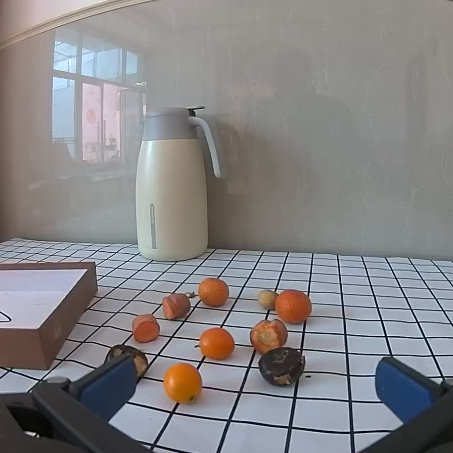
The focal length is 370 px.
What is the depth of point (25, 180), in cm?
78.8
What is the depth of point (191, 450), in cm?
23.8
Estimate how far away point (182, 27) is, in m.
0.626
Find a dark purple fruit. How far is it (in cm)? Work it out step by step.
Pixel: (281, 365)
Edge pixels: (258, 366), (304, 366)
Apparent size = 304 - 258 = 46 px
Real size ≈ 4.0 cm
Depth = focal length × real size / apparent size = 370 × 4.0 / 46 = 32.2 cm
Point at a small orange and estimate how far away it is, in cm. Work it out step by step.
Pixel: (182, 383)
Edge pixels: (163, 383), (202, 383)
Apparent size = 202 - 163 = 39 px
Real size ≈ 3.2 cm
Depth = focal length × real size / apparent size = 370 × 3.2 / 39 = 30.4 cm
